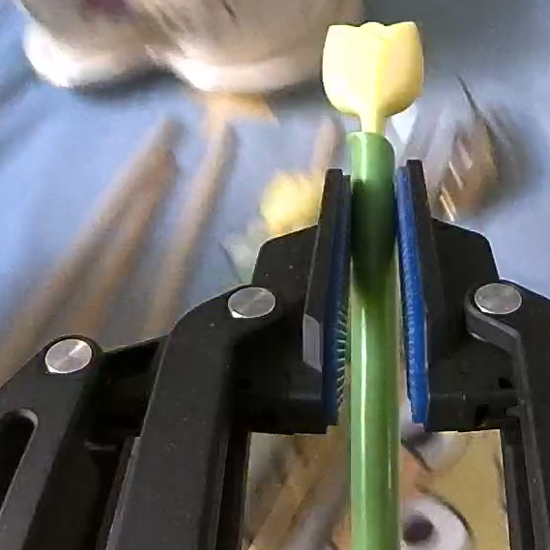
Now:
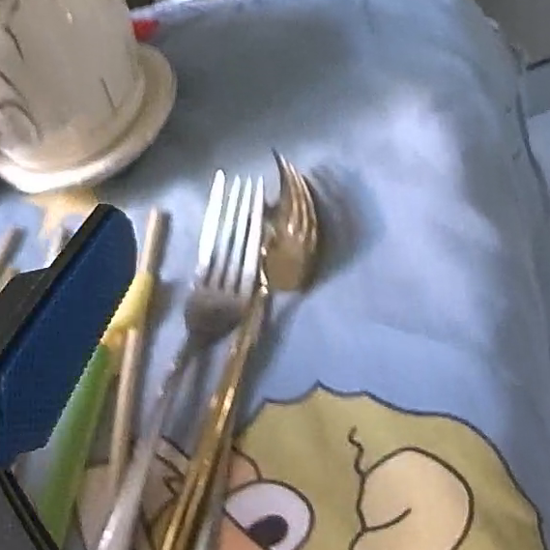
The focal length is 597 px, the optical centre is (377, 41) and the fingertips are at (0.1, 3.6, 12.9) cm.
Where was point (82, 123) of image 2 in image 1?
[276, 28]
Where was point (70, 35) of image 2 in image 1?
out of view
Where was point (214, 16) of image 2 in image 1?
out of view
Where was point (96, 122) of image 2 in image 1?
[288, 29]
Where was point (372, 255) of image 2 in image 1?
[542, 190]
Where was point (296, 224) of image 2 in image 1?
[481, 154]
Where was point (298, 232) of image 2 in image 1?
[482, 161]
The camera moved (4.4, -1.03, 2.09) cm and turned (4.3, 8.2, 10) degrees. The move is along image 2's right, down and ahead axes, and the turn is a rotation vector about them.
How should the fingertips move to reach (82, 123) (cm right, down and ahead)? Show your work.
Match in image 1: (276, 28)
Lens distortion: too large to triangulate
Depth by eye ≈ 21.9 cm
Right of the camera ≈ -11.9 cm
Down from the camera ≈ 3.3 cm
Offset = (right, down, depth) - fingertips = (-11.9, 3.3, 21.9) - (0.1, 3.6, 12.9) = (-12.0, -0.3, 9.0) cm
Between the fingers? no
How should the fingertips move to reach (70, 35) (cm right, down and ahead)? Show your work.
Match in image 1: out of view, so can't triangulate
Depth by eye ≈ 20.4 cm
Right of the camera ≈ -11.6 cm
Down from the camera ≈ -0.2 cm
Offset = (right, down, depth) - fingertips = (-11.6, -0.2, 20.4) - (0.1, 3.6, 12.9) = (-11.7, -3.8, 7.5) cm
Between the fingers? no
